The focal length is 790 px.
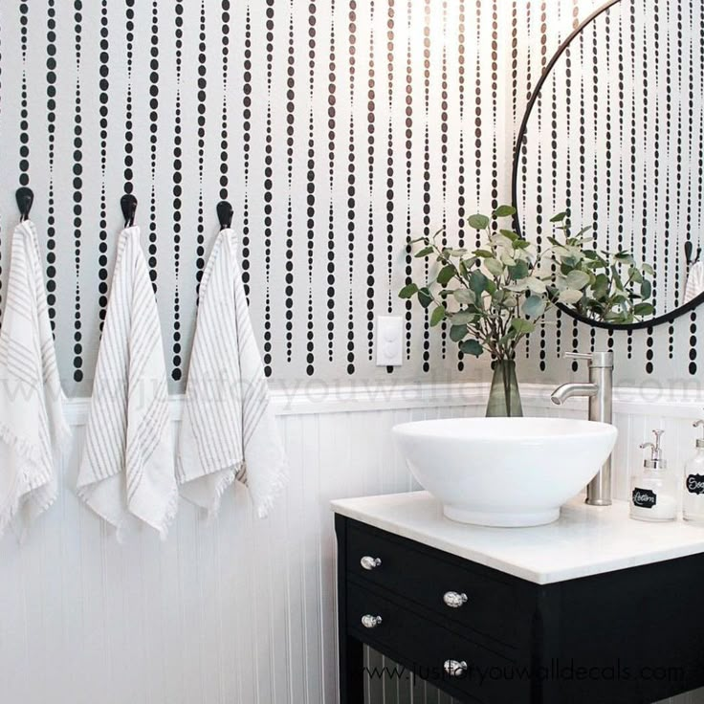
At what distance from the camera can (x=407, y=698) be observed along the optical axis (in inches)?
72.5

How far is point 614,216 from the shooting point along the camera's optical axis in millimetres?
1620

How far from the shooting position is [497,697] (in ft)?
3.82

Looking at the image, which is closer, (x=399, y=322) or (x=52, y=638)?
(x=52, y=638)

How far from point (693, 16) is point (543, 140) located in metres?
0.42

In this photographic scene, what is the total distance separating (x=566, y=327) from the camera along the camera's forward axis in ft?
5.80

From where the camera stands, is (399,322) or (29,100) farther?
(399,322)

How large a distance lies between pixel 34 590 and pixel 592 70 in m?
1.51

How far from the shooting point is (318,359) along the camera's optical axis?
1690mm

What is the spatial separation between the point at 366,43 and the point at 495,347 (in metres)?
0.73

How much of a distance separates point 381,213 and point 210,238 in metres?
0.41

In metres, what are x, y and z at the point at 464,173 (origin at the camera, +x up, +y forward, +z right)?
(0.43, 1.88, 0.27)

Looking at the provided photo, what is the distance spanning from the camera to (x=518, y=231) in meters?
1.87

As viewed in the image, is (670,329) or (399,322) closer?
(670,329)

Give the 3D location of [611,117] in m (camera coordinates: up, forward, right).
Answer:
(0.48, 1.63, 0.54)

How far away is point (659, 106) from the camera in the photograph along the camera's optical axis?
152 cm

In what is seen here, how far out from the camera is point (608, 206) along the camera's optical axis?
1635 mm

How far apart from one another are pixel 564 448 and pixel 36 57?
1135 mm

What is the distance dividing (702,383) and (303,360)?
0.78m

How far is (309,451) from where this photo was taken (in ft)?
5.51

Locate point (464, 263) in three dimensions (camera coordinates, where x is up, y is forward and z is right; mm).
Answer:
(192, 1715, 244)
